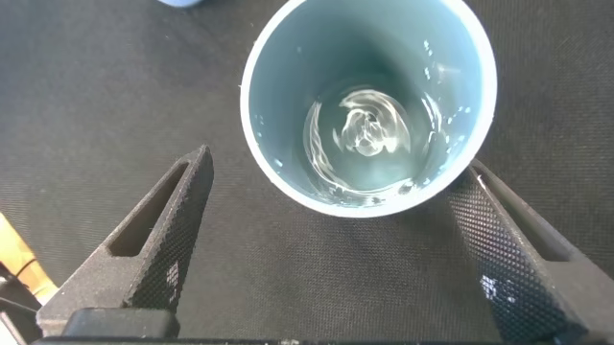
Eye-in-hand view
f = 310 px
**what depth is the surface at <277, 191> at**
0.197 metres

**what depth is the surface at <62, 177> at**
0.239 metres

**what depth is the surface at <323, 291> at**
0.187 metres

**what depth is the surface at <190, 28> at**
0.220 metres

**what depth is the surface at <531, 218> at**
0.095 metres

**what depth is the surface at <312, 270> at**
0.190 metres

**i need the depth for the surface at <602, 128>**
0.158 metres

